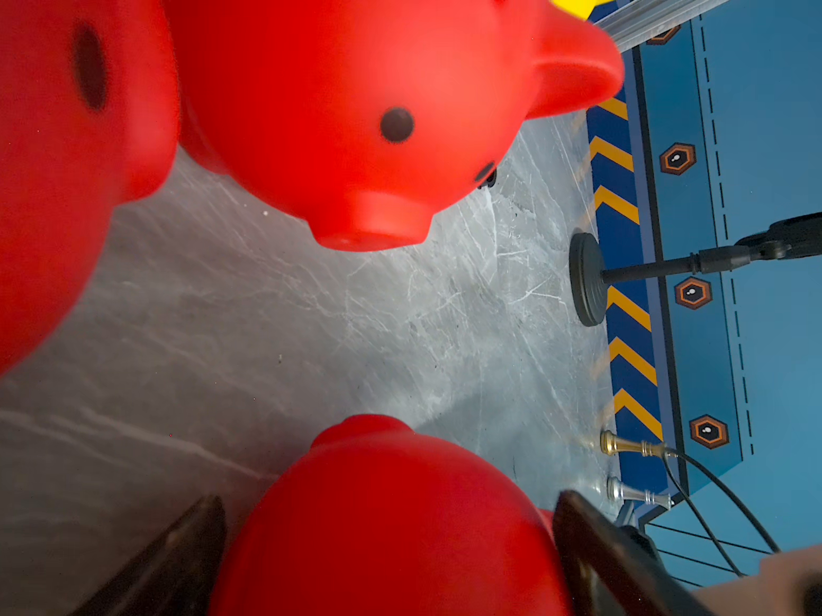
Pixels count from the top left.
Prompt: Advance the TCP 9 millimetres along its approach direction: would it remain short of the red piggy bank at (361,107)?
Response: yes

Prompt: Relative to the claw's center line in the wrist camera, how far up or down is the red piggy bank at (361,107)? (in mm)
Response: 90 millimetres up

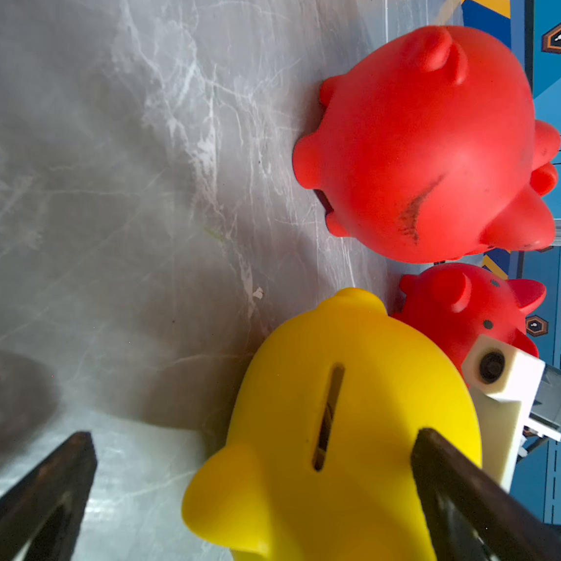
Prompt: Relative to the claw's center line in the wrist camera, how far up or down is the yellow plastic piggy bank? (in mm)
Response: 19 millimetres down

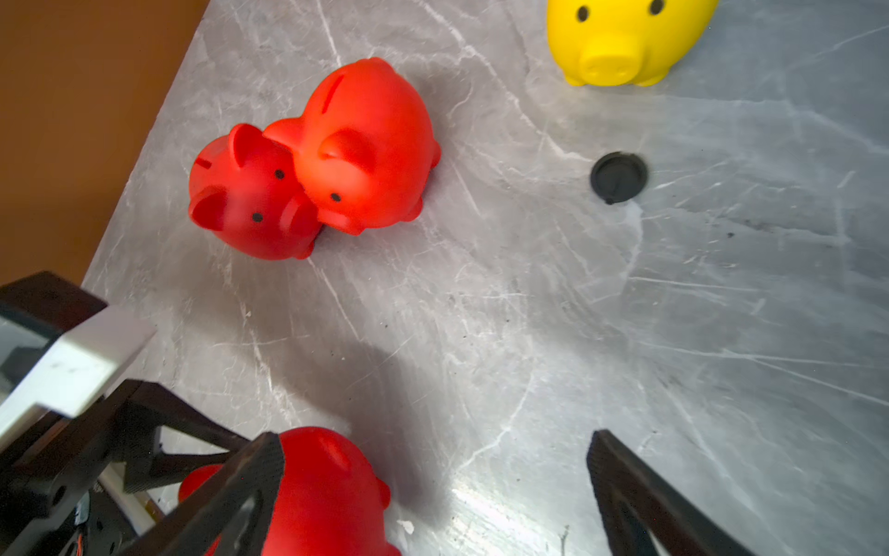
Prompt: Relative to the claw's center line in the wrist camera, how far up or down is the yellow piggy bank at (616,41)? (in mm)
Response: 119 millimetres up

